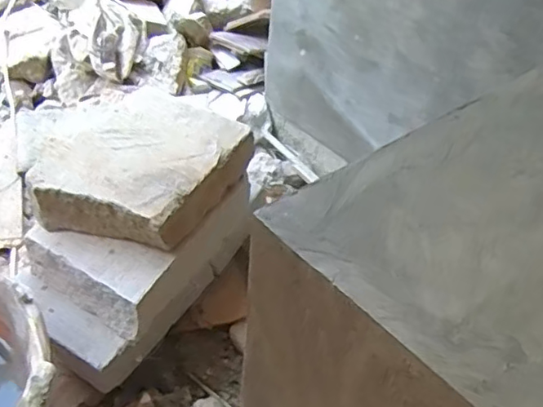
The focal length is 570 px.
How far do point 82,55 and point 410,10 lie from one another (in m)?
0.68

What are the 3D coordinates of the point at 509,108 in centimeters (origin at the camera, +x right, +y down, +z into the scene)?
(10.9, -4.4, 26.4)

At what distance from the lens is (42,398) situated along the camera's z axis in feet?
1.89

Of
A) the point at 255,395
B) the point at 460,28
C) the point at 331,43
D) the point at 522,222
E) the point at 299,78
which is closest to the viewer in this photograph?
the point at 522,222

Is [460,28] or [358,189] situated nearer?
[358,189]

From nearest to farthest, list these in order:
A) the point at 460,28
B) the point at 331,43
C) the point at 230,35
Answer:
the point at 460,28 → the point at 331,43 → the point at 230,35

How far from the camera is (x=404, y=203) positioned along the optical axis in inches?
8.38

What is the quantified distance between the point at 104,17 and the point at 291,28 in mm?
396

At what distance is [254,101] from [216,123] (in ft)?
1.06

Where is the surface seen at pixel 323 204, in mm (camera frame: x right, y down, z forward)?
(19, 0, 209)

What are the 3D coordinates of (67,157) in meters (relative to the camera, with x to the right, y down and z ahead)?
(-0.272, -0.062, 0.768)

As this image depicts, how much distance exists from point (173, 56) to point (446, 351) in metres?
1.06

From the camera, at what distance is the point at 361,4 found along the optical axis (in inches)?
33.64

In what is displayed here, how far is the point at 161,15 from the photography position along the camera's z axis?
50.05 inches

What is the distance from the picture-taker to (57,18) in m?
1.25

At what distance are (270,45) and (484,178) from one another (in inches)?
34.91

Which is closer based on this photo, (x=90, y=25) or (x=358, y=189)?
(x=358, y=189)

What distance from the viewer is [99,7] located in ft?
3.77

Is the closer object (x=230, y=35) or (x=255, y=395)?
(x=255, y=395)

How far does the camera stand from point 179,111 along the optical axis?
2.782 ft

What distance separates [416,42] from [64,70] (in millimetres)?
718

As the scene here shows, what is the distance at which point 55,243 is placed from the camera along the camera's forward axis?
0.78 metres

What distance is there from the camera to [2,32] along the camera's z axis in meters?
1.24
